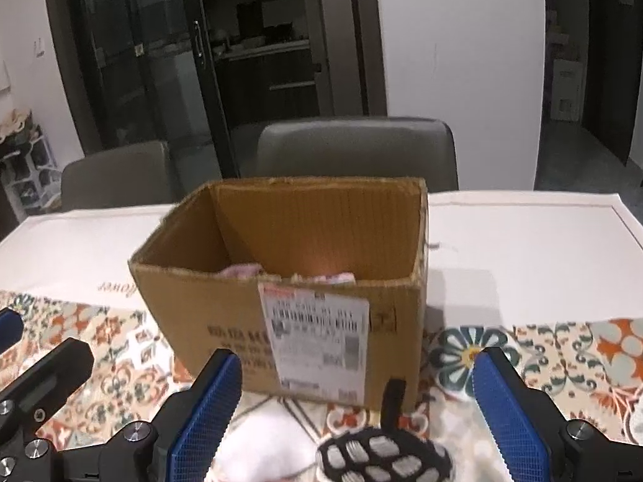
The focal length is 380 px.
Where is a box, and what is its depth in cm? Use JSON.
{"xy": [331, 342], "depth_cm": 26.0}
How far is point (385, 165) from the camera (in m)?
0.642
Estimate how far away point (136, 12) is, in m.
1.257
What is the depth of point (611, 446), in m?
0.063
